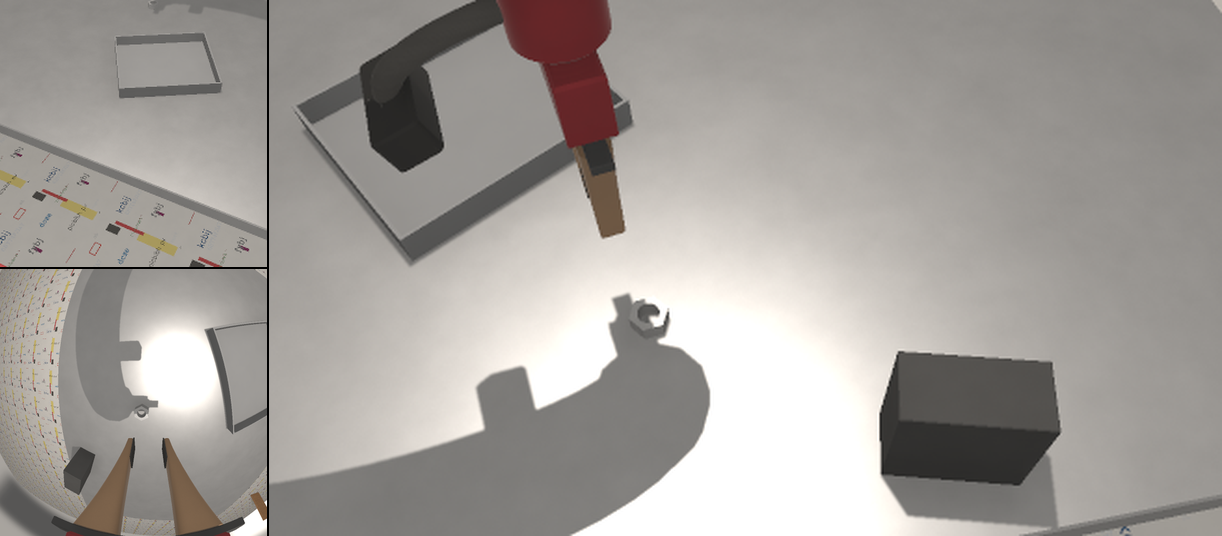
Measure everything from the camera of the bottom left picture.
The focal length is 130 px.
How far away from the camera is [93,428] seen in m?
0.275

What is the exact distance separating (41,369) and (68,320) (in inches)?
45.03

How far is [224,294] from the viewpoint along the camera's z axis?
136 millimetres

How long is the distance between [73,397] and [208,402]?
286 mm

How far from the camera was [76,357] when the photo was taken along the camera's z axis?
229mm

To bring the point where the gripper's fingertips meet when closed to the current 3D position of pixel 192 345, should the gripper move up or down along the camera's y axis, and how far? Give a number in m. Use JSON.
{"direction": "up", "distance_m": 0.147}

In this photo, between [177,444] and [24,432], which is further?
[24,432]

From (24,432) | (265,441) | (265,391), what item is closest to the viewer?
(265,391)

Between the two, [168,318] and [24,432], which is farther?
[24,432]

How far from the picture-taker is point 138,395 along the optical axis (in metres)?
0.234

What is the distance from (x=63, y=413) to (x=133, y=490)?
0.307 metres

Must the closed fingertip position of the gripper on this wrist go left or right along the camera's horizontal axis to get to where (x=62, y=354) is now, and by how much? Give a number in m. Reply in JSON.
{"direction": "left", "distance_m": 0.173}

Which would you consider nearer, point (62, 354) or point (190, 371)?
point (190, 371)

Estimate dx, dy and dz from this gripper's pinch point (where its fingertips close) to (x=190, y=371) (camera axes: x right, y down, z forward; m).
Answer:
(0.088, -0.101, 0.078)

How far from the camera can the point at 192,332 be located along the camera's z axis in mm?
181

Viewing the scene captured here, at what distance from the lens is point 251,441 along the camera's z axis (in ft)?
0.736

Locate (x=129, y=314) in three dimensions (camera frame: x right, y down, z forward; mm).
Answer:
(-11, -159, 189)

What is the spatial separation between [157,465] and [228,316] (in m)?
0.379

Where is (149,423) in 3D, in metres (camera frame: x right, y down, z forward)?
(0.033, 0.042, 0.249)

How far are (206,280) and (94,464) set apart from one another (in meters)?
0.525

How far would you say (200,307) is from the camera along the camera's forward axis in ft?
0.529

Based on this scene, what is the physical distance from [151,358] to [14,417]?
2.268 meters

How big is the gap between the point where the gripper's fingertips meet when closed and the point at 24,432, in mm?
2195

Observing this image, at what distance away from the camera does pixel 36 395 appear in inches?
43.99

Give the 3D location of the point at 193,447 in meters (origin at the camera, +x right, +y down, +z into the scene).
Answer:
(0.137, 0.106, 0.253)

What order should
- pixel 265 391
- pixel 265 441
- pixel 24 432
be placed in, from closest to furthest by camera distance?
pixel 265 391
pixel 265 441
pixel 24 432

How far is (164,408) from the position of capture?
9.21 inches
